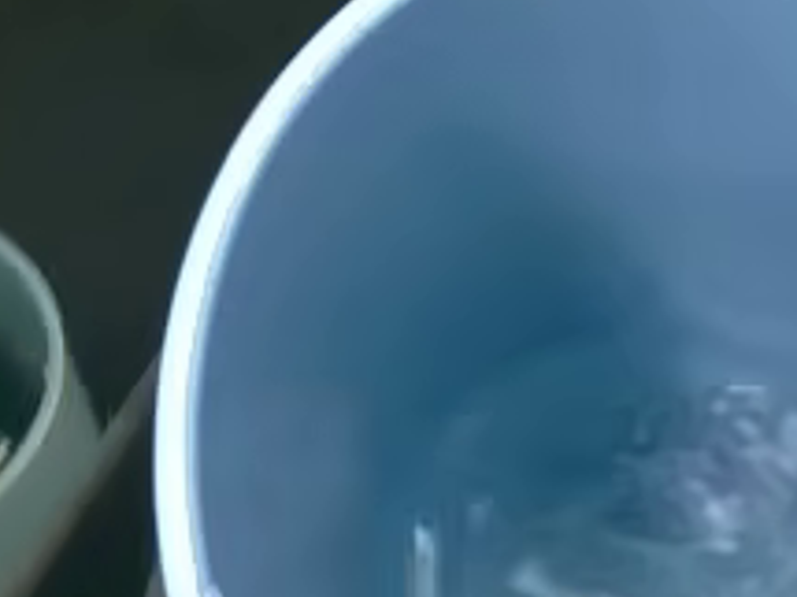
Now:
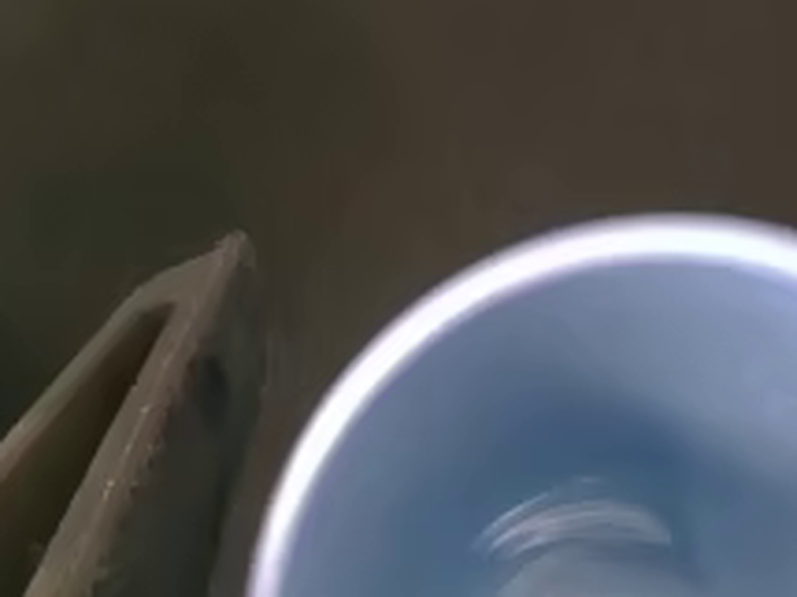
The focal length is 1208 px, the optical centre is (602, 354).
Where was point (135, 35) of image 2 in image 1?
hidden
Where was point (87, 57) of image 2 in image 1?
hidden
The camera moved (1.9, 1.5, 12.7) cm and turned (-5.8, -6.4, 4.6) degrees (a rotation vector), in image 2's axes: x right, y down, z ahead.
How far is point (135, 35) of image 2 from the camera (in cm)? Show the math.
Same point in image 1: hidden, so can't triangulate
Depth by eye ≈ 23.3 cm
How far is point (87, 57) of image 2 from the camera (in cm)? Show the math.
Same point in image 1: hidden, so can't triangulate
Depth by eye ≈ 23.0 cm
